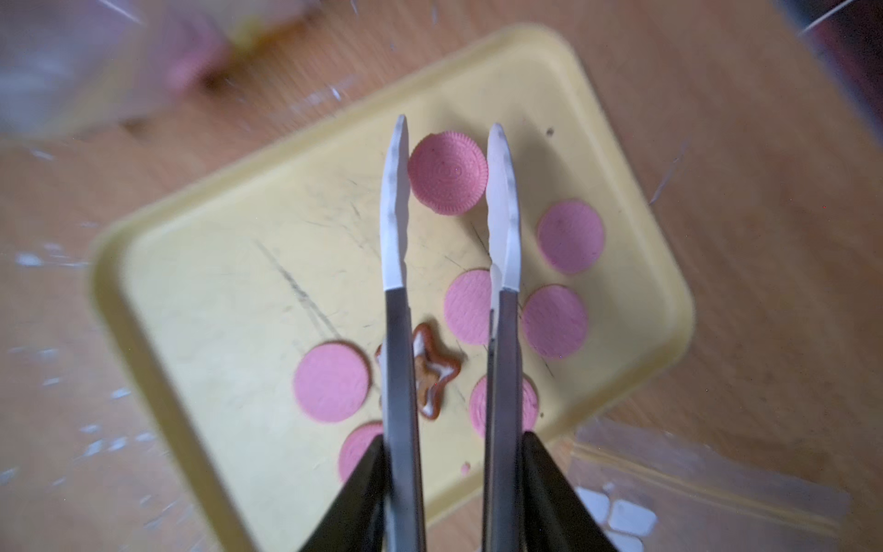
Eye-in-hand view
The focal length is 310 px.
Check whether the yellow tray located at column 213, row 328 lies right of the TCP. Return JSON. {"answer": false}
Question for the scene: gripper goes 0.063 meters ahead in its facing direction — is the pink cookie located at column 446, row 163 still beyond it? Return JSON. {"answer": true}
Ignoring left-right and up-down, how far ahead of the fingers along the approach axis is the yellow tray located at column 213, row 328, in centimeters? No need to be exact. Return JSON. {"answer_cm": 8}
